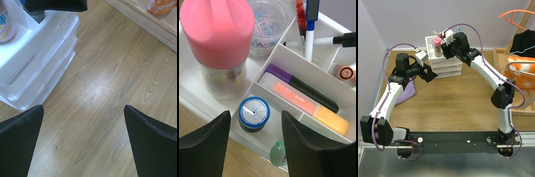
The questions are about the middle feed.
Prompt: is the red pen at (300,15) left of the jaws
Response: no

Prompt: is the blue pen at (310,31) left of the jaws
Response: no

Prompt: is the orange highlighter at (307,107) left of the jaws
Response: no

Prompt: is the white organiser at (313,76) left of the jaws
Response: no

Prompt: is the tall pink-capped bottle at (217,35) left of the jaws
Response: yes

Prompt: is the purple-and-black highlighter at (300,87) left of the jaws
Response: no

